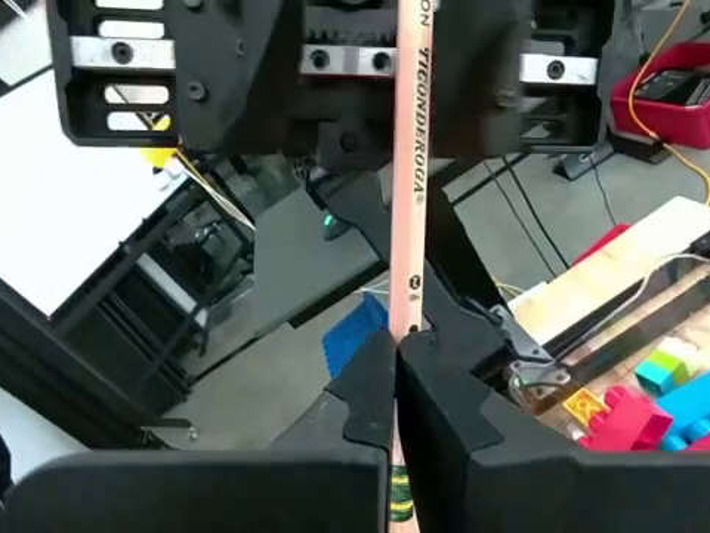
Tell which is farther away: the spot at (654, 236) or the spot at (369, 369).
=> the spot at (654, 236)
Tell which is farther away: the spot at (190, 319) or the spot at (406, 108).
=> the spot at (190, 319)
Tell which is farther away: the spot at (237, 310) or the spot at (506, 335).
=> the spot at (237, 310)
Camera distance of the spot at (512, 397)?
=> 601 mm
